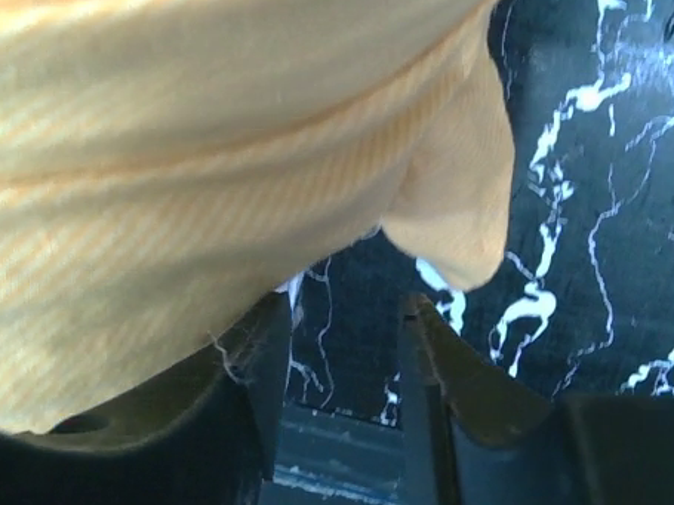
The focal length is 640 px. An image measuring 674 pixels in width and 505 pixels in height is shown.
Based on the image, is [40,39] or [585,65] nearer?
[40,39]

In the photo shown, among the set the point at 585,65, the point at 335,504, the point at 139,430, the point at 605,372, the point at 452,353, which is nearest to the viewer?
the point at 139,430

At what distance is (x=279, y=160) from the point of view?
0.368ft

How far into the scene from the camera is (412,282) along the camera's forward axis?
11.76 inches

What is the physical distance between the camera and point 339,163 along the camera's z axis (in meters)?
0.123

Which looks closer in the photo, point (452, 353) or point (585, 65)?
point (452, 353)

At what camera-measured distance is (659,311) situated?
26.8cm

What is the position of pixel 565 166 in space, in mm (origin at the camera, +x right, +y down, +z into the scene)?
(89, -34, 245)

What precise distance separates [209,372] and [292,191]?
3.7 centimetres

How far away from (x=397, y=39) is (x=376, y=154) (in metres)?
0.024

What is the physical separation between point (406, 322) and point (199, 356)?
42 mm

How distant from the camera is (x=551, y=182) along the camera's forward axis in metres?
0.251

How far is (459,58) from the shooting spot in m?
0.131

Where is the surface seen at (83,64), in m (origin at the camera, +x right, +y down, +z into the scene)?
(-0.033, -0.025, 0.086)

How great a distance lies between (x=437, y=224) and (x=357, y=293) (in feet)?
0.447

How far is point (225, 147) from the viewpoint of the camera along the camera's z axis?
4.19 inches

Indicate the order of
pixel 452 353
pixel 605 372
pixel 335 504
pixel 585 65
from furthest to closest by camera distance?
pixel 335 504, pixel 605 372, pixel 585 65, pixel 452 353

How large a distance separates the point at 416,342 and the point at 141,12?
0.067 m

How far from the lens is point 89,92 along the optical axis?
89 mm

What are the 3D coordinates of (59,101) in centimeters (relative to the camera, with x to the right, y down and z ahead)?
(-3.8, -2.1, 8.9)

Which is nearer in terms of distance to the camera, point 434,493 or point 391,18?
point 434,493

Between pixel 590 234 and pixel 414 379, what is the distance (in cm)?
17.5

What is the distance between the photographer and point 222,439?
8.8cm
